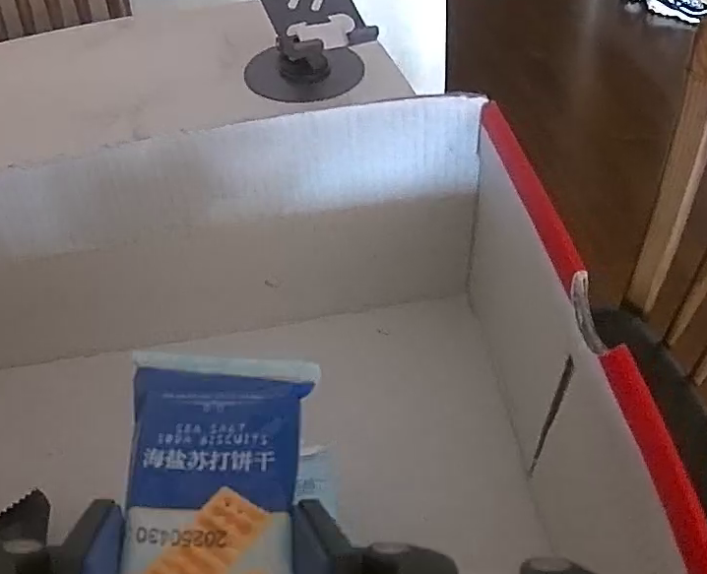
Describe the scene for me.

A gripper is at a blue packet of sea salt soda biscuits, over an open cardboard box with a white inside and red edges. Behind the box is a pale tabletop with a black round-based stand on it. There's a dark brown floor and some wooden slats off to the right.

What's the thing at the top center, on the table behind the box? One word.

stand

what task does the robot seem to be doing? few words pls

moving a snack packet in or out of a box

Is it the blue biscuit packet at (217,461) or the pale table at (30,106) that's farther from the camera?

pale table

